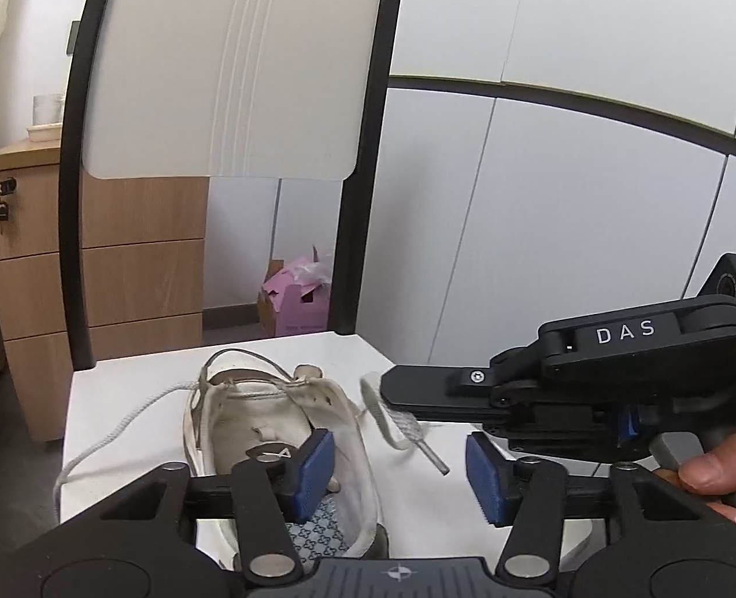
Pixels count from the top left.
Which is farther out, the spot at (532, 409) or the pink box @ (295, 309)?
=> pink box @ (295, 309)
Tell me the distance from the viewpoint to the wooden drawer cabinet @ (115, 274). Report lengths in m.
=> 0.659
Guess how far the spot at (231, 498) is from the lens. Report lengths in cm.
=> 8.9
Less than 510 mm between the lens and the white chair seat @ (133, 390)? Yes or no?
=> Yes
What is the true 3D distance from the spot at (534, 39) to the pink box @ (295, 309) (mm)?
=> 702
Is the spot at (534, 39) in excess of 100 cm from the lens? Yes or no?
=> No
